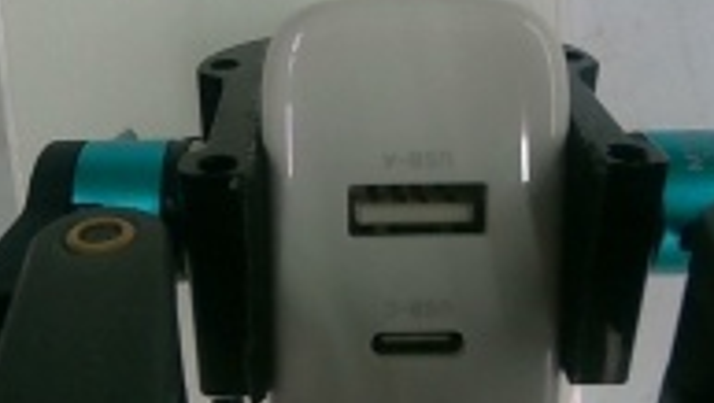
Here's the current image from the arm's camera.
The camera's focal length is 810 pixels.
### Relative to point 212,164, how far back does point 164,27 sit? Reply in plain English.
I'd say 25 mm.

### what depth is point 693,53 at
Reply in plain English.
Looks like 148 mm.

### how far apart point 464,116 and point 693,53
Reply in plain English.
Straight line: 77 mm.

